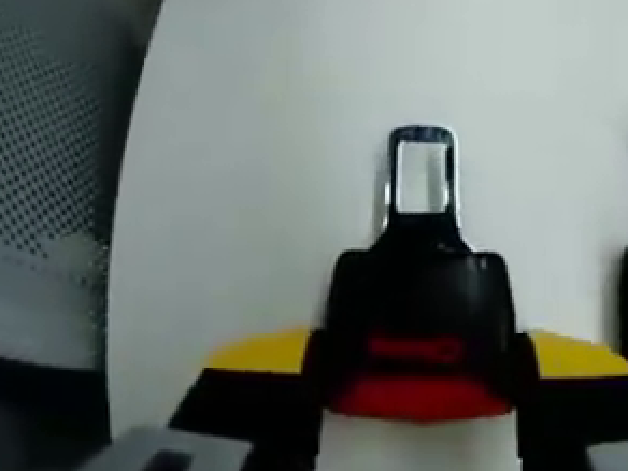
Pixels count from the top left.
- How far is the spot at pixel 491,16 from where the picture was taken?
- Relative to the camera, the spot at pixel 491,16 sits at a depth of 15.9 cm.
- How far is the spot at pixel 231,170 from me, looking through this camera?
- The spot at pixel 231,170 appears at a camera distance of 16.1 cm.
- How much is the distance from the spot at pixel 80,231 to the spot at pixel 530,319?
- A string stretched from the spot at pixel 80,231 to the spot at pixel 530,319 would measure 17.1 cm.
- The spot at pixel 269,293 vs the spot at pixel 80,231, which is nearer the lens?
- When the spot at pixel 269,293 and the spot at pixel 80,231 are compared by distance to the camera, the closer is the spot at pixel 269,293.
- How far is the spot at pixel 515,112 from where the picture was taken?
- The camera sees the spot at pixel 515,112 at a depth of 14.6 cm.
